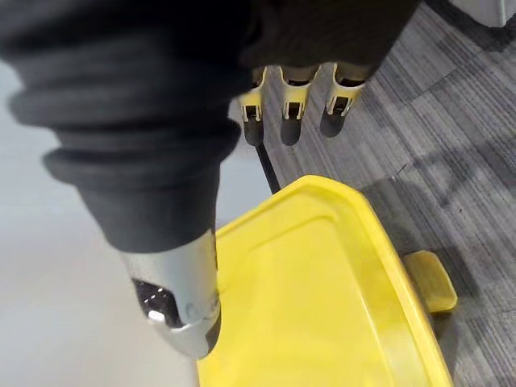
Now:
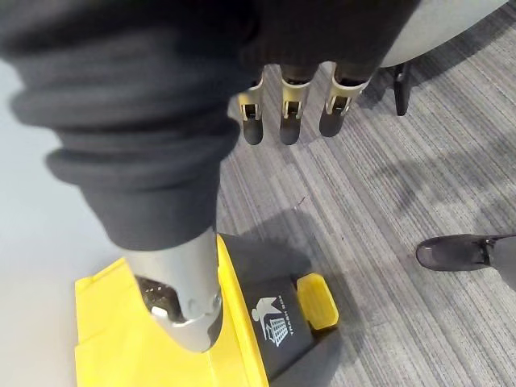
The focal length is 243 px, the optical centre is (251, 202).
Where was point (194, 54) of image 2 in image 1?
on the gripper
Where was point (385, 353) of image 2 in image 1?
[515, 343]
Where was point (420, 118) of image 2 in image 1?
out of view
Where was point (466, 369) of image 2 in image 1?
out of view
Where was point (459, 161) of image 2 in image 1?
out of view
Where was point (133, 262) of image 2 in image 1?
on the gripper
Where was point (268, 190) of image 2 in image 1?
[357, 158]
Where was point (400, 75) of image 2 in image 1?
out of view
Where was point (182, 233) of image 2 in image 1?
on the gripper
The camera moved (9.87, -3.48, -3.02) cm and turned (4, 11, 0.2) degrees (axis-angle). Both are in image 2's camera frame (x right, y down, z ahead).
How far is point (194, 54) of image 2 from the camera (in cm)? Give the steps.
Same point in image 1: it moves with the camera, so can't triangulate
Depth ≈ 4.4 cm
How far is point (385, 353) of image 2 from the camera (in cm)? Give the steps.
Same point in image 1: (515, 343)
Lens distortion: too large to triangulate
Depth ≈ 48.8 cm
